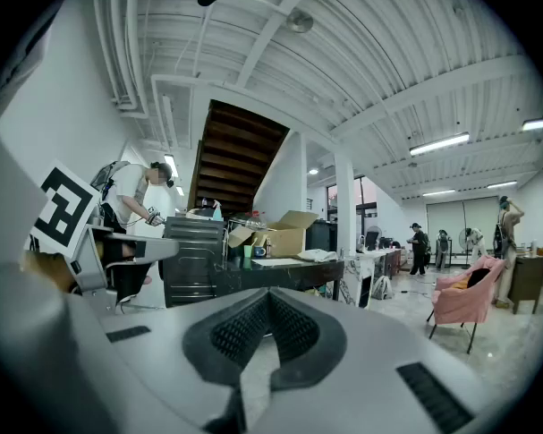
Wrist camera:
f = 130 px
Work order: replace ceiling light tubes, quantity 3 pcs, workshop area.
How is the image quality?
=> The image is a bit soft, with strong fisheye distortion and dark corners.
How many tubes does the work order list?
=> 3 pcs
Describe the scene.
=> A wide-angle view shows a white-walled indoor workspace with a corrugated ceiling and the underside of a brown staircase. Someone stands at the left near a dark drawer unit and a cluttered table, while other people are in the background on the right. The gripper's dark fingers are at the bottom centre.
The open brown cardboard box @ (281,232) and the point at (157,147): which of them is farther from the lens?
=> the point at (157,147)
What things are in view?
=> In view are people, a staircase, a cardboard box, a dark drawer unit, tables, a pink chair, ceiling lights and a black-and-white marker.
